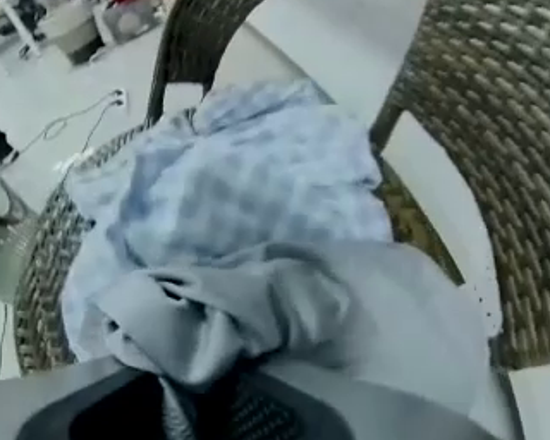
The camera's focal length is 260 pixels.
The distance from the camera to the checked shirt at x=262, y=176 is 19 centimeters.
Checking point x=193, y=73 against point x=236, y=57, the farther from the camera turns out to be point x=236, y=57.
The real-world distance between the checked shirt at x=262, y=176 and point x=28, y=160 is approximately 137 centimeters.
The scene depth at point x=418, y=244 is 24 centimeters.
Along the camera's viewing axis, point x=73, y=59 is 130 centimeters out.
Measured from the camera, point x=28, y=160 is 86 centimeters away.
